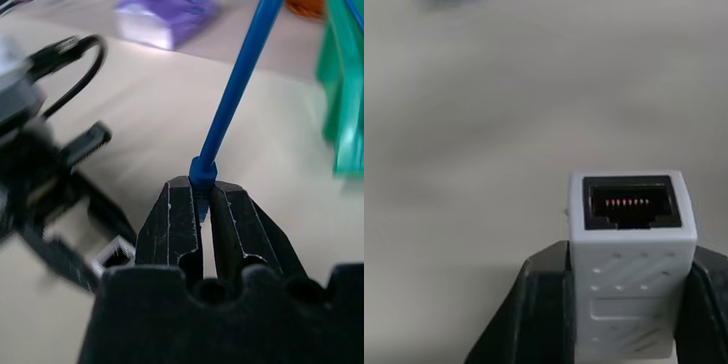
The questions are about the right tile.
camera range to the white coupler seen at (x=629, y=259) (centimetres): 8
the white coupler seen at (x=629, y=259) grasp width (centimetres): 2
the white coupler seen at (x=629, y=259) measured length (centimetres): 4
